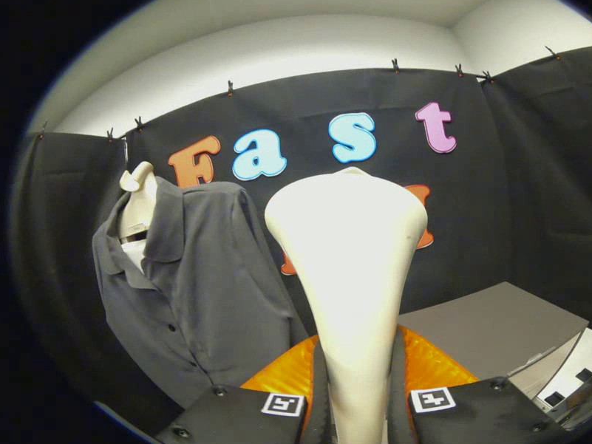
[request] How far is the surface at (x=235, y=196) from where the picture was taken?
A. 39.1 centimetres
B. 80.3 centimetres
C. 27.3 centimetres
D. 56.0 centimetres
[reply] A.
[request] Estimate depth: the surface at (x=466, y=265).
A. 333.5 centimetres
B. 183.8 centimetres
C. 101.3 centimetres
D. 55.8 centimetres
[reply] C.
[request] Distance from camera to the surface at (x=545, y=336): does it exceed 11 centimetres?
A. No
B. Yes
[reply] B.
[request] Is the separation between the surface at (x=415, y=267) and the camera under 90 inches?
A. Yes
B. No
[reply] A.
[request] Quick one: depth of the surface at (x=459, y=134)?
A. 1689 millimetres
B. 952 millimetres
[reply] B.
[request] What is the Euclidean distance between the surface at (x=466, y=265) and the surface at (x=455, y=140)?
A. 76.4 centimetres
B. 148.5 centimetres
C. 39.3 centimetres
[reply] A.
